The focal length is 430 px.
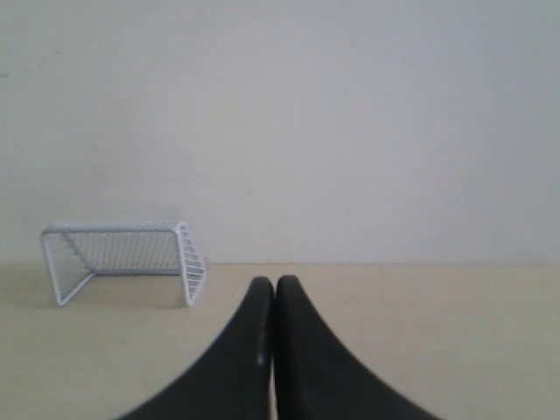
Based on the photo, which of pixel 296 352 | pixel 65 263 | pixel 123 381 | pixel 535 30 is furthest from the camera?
pixel 65 263

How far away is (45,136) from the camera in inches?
26.42

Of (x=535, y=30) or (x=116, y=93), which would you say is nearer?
(x=535, y=30)

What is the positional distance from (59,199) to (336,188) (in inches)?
17.73

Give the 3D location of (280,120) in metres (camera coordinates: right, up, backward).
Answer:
(0.002, 0.102, -0.614)

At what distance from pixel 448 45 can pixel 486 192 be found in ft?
0.698

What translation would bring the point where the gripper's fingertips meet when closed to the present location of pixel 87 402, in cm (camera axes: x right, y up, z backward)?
(-20.1, -19.1, -34.1)

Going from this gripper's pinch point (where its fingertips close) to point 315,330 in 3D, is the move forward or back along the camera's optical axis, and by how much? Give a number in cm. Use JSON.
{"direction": "back", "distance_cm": 3.3}

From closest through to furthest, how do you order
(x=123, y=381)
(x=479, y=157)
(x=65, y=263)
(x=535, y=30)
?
(x=123, y=381)
(x=535, y=30)
(x=479, y=157)
(x=65, y=263)

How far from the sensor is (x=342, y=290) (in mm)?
617

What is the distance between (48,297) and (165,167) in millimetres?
266

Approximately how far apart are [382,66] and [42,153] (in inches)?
20.87

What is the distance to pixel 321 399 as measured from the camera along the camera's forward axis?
0.064 m

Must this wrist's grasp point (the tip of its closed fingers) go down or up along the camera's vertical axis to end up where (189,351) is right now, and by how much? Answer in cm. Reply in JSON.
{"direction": "down", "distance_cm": 16.0}

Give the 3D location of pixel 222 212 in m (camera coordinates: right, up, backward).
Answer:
(-0.089, -0.032, -0.681)

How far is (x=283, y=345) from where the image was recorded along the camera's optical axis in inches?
3.47

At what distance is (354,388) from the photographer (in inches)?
2.65

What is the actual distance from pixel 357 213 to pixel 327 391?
598 mm

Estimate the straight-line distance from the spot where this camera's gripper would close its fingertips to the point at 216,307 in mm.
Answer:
505

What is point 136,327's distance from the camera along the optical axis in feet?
1.886

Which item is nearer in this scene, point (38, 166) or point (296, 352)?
point (296, 352)

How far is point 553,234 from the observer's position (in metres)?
0.629

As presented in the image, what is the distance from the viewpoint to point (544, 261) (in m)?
0.647

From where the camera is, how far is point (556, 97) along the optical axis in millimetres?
557

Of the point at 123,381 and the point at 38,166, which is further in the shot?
the point at 38,166

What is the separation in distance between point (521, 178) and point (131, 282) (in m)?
0.597

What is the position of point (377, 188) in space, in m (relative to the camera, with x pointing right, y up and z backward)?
(0.145, 0.005, -0.634)
